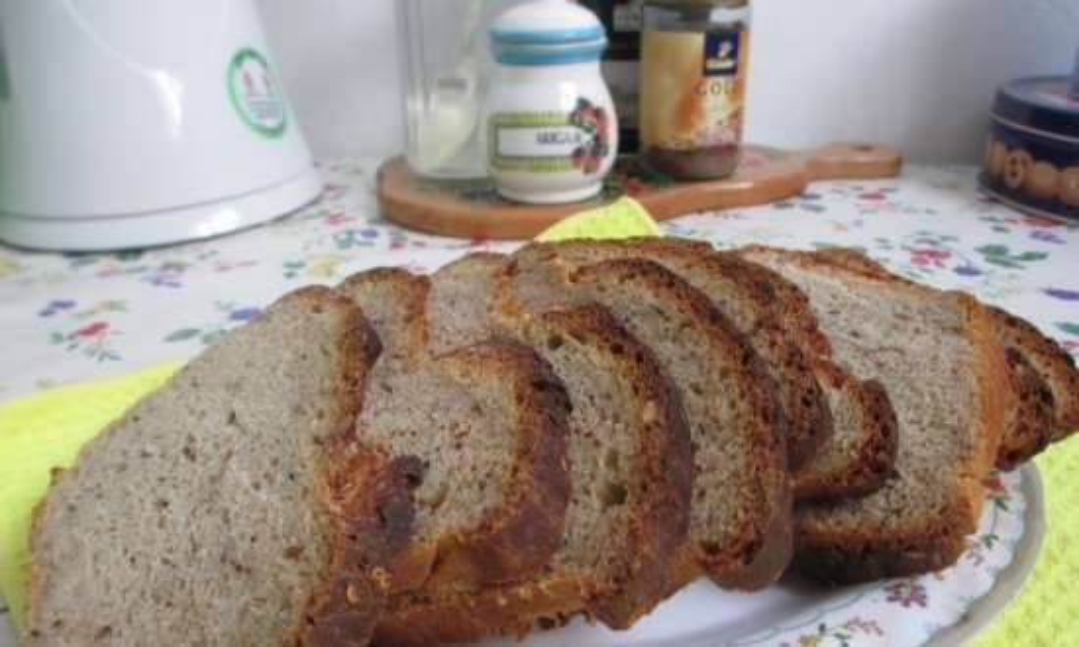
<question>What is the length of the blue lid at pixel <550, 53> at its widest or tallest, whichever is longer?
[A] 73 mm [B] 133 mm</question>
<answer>A</answer>
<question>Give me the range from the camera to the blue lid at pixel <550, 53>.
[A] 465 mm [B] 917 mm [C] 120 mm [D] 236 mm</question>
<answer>B</answer>
